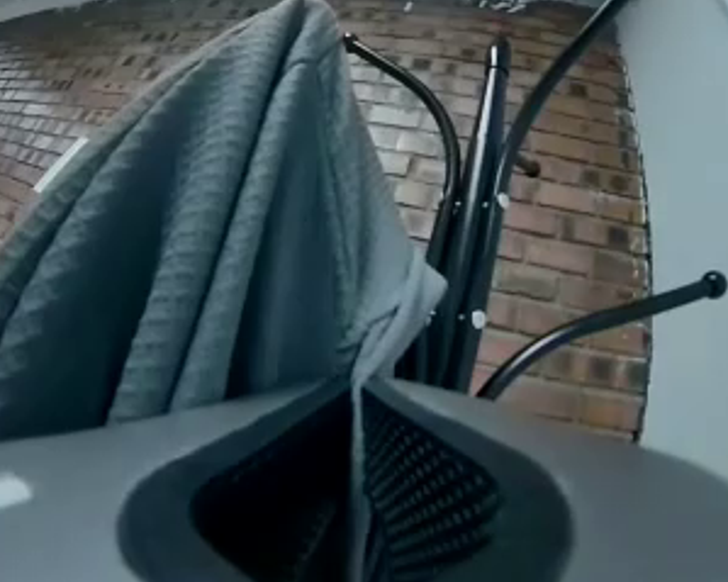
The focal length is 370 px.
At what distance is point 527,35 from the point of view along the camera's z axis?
753mm

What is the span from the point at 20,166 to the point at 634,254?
5.418 ft

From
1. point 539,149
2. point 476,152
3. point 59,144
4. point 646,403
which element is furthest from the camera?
point 59,144

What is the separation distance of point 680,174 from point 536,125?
0.304m

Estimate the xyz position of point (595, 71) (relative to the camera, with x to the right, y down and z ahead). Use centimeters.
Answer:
(57.7, -50.4, 69.9)

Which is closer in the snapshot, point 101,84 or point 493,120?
point 493,120

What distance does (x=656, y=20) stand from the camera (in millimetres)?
527

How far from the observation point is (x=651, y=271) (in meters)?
0.577

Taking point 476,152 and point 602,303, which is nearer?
point 476,152

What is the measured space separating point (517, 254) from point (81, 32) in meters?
1.832

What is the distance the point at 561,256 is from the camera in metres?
0.611

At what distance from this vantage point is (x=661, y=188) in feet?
1.836

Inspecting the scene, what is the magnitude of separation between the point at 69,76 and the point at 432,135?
1.330 meters

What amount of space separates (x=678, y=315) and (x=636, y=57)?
0.624 meters

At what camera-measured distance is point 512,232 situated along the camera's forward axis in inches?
24.90

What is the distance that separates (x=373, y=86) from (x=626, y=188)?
1.957 feet

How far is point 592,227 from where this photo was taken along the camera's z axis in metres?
0.614

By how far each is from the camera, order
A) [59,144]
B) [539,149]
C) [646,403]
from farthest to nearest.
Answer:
[59,144] → [539,149] → [646,403]

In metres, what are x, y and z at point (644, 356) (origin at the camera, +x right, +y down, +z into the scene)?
(0.464, 0.131, 0.543)

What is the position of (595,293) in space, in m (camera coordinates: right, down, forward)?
(0.401, 0.019, 0.587)

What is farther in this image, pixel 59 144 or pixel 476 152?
pixel 59 144

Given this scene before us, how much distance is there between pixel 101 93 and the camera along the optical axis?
0.895 metres

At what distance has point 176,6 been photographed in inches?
39.02
